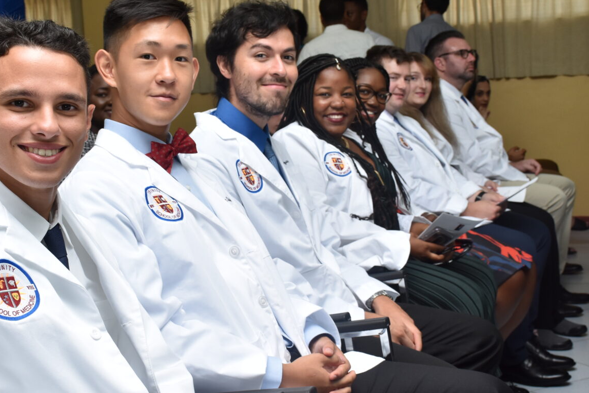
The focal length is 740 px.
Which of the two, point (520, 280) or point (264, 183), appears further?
point (520, 280)

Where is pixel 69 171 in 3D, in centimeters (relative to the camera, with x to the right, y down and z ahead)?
(-37, -4, 121)

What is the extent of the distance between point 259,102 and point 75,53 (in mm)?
962

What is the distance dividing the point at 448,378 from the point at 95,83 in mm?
1962

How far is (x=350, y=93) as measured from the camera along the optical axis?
2692mm

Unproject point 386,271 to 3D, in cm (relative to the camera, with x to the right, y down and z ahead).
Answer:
(30, 24, 246)

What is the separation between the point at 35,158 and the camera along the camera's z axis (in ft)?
3.77

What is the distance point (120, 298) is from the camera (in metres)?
1.23

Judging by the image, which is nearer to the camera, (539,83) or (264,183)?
(264,183)

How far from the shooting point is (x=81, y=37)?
131 centimetres

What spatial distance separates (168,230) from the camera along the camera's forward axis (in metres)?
1.51

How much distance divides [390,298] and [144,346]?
1179mm

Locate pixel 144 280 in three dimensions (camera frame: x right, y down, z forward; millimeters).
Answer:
(-286, 161, 1404)

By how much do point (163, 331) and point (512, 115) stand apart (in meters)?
5.44

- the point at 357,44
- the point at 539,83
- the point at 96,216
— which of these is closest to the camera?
the point at 96,216

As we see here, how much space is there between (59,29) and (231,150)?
859 millimetres

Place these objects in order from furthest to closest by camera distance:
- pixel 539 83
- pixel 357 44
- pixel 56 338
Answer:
pixel 539 83, pixel 357 44, pixel 56 338

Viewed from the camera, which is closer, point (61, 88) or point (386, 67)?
point (61, 88)

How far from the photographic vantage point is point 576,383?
2.95m

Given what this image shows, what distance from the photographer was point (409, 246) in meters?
2.47

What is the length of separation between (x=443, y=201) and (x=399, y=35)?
3.15m

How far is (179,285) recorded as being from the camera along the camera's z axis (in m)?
1.50

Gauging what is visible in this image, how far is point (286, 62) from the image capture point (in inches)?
87.4
